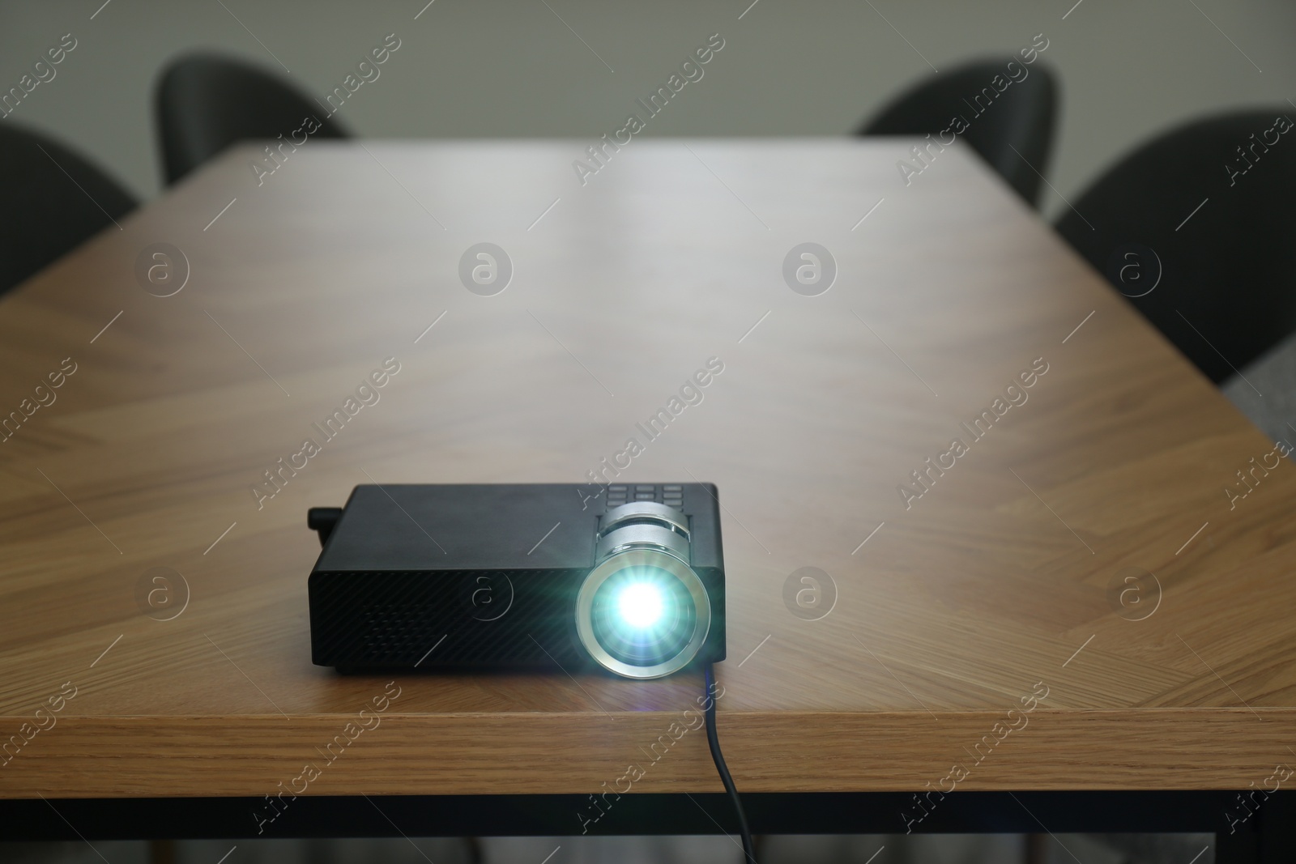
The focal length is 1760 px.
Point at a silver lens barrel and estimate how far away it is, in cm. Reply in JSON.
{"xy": [637, 559], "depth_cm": 92.1}
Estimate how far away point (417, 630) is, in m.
0.948
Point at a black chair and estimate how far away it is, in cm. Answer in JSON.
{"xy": [986, 117], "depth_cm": 282.4}
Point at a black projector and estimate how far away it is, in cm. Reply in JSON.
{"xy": [518, 576], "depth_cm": 93.1}
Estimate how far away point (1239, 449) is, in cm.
122.7
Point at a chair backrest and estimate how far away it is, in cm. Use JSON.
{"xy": [227, 109], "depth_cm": 291.6}
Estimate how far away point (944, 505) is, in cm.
116.2
